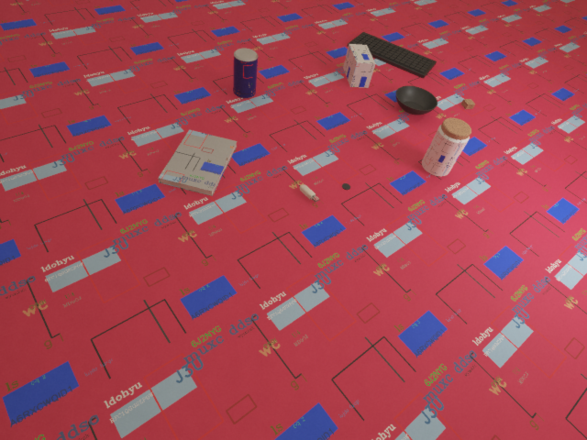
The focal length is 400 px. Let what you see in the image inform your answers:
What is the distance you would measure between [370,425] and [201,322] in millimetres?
329

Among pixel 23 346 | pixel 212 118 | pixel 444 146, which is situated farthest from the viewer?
pixel 212 118

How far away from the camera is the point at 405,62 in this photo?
138.2cm

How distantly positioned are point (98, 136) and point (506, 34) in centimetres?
167.8

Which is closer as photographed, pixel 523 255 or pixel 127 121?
pixel 523 255

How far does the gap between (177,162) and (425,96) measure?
0.794 meters

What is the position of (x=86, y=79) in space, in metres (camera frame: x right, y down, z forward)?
(-0.581, -0.395, 1.112)

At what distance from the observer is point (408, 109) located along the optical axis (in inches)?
46.17

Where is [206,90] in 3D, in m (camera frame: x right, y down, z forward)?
(-0.252, -0.378, 1.153)

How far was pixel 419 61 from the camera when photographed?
140.4cm

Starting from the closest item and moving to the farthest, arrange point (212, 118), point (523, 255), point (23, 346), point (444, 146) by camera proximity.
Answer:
1. point (23, 346)
2. point (523, 255)
3. point (444, 146)
4. point (212, 118)

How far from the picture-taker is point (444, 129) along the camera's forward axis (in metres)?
0.952

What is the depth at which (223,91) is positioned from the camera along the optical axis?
116.1 cm

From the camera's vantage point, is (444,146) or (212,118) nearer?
(444,146)

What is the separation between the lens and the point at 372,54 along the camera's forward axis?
140.2 centimetres

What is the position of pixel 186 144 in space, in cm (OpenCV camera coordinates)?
(-26.2, -18.5, 97.0)

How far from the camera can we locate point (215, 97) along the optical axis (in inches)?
44.69

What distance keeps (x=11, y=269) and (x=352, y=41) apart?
125.5 centimetres

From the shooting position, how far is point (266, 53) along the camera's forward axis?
4.367 feet

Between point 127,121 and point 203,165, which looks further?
point 127,121

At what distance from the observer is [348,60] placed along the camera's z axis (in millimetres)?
1274

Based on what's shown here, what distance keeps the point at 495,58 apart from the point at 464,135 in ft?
2.713

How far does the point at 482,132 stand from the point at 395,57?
0.425m
